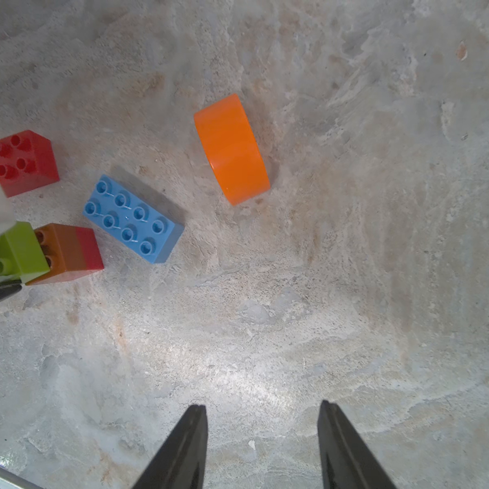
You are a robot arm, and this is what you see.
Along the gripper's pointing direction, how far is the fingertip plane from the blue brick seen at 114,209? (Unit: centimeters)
Roughly 12.7 cm ahead of the tips.
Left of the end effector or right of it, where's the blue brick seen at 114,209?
Easy: left.
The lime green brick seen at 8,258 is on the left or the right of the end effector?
Going by the photo, left.
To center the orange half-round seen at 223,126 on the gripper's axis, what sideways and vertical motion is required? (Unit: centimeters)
The gripper should go 2.6 cm to the left and 8.0 cm up.
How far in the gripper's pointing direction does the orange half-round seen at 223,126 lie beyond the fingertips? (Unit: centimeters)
It's 12.3 cm.
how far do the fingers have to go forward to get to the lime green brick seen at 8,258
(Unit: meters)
Still 0.089 m.
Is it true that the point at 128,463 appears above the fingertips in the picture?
No.
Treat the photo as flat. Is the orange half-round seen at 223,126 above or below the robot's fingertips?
In the photo, the orange half-round seen at 223,126 is above the robot's fingertips.
